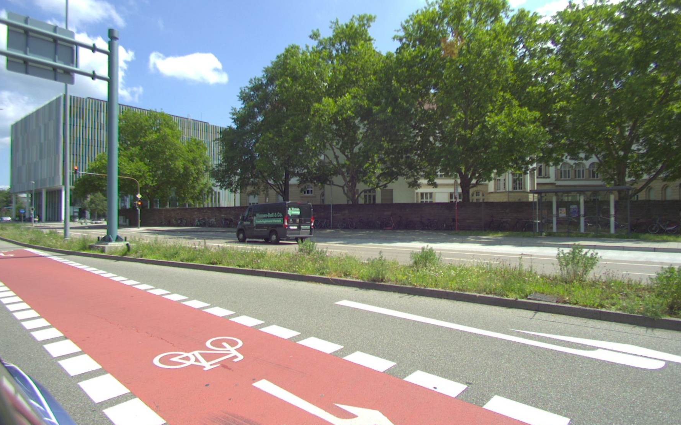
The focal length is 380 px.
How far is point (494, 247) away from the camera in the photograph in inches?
705

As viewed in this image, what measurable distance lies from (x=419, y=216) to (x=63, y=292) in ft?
89.2

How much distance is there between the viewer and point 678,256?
13.6 metres

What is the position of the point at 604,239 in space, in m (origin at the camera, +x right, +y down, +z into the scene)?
(12.95, 1.31, 18.74)

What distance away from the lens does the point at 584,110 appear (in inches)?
880

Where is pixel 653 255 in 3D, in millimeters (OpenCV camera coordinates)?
(11365, 1536, 13847)

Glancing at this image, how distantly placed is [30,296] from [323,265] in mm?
5413

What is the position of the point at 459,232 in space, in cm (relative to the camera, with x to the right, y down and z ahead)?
(824, 133, 2642)

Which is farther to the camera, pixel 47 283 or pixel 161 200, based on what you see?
pixel 161 200

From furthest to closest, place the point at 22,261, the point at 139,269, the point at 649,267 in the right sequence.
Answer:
the point at 22,261 → the point at 649,267 → the point at 139,269

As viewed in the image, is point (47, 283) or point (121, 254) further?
point (121, 254)

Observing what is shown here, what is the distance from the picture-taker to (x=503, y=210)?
29.1 metres

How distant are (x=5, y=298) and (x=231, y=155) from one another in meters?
28.0

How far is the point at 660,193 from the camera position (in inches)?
1913

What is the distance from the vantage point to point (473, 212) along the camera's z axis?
29950mm

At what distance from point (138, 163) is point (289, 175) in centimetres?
2441

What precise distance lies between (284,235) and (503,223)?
1775cm

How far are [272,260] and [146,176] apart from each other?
43.9 m

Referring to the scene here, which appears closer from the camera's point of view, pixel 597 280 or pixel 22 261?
pixel 597 280

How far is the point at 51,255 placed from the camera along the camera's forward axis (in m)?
13.4

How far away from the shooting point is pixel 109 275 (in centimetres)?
891

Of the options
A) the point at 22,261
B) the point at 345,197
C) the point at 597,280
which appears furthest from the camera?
the point at 345,197

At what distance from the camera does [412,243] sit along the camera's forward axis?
2134 cm
